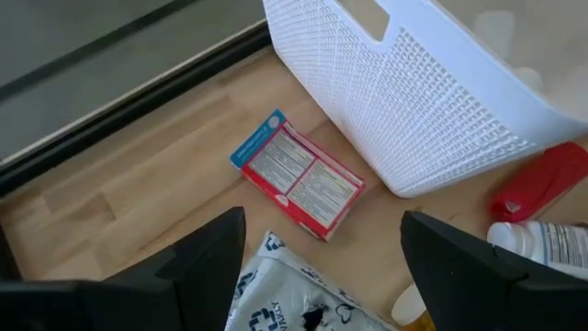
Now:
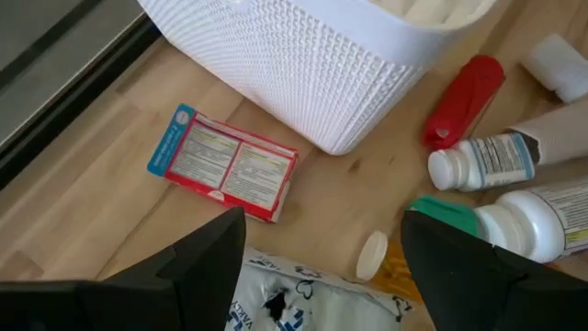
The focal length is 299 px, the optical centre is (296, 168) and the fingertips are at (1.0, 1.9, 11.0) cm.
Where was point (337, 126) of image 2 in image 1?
[420, 172]
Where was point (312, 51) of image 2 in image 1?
[434, 103]
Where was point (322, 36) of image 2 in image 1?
[453, 94]
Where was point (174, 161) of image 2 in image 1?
[253, 157]
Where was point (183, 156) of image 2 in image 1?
[262, 156]
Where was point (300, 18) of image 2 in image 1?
[437, 74]
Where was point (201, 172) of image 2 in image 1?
[274, 174]
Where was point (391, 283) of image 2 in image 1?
out of view
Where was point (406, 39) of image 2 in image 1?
[542, 120]
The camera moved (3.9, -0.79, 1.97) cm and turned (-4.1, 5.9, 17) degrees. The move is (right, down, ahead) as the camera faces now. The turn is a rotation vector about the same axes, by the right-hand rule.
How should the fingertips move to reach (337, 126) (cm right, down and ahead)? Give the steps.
Same point in image 1: (420, 172)
Lens distortion: small
Without the rotation = (420, 172) rotated by (4.1, -5.9, -17) degrees = (379, 120)
Shift in x = 379 - 337 = 42 px
Pixels from centre = 379 - 296 = 83 px
Depth = (focal length × move right - pixels from centre × move ahead) / shift = (299 × 3.9 - 83 × 1.97) / 42 = (1166.1 - 163.51) / 42 = 1002.59 / 42 = 23.9 cm
Right of the camera = (x - centre x) × depth / focal length = (337 - 296) × 23.9 / 299 = 3.3 cm
Down from the camera = (y - centre y) × depth / focal length = (126 - 168) × 23.9 / 299 = -3.4 cm
Offset = (right, down, depth) - fingertips = (3.3, -3.4, 23.9) - (1.0, 1.9, 11.0) = (2.3, -5.3, 12.9) cm
Is that point where the fingertips would close? no
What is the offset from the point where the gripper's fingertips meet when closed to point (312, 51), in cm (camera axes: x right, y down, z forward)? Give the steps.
Same point in image 1: (434, 103)
Lens distortion: small
Without the rotation = (434, 103) rotated by (4.1, -5.9, -17) degrees = (374, 51)
Shift in x = 374 - 312 = 62 px
Pixels from centre = 374 - 296 = 78 px
Depth = (focal length × move right - pixels from centre × move ahead) / shift = (299 × 3.9 - 78 × 1.97) / 62 = (1166.1 - 153.66) / 62 = 1012.44 / 62 = 16.3 cm
Right of the camera = (x - centre x) × depth / focal length = (312 - 296) × 16.3 / 299 = 0.9 cm
Down from the camera = (y - centre y) × depth / focal length = (51 - 168) × 16.3 / 299 = -6.4 cm
Offset = (right, down, depth) - fingertips = (0.9, -6.4, 16.3) - (1.0, 1.9, 11.0) = (-0.1, -8.3, 5.3) cm
Is that point where the fingertips would close? no
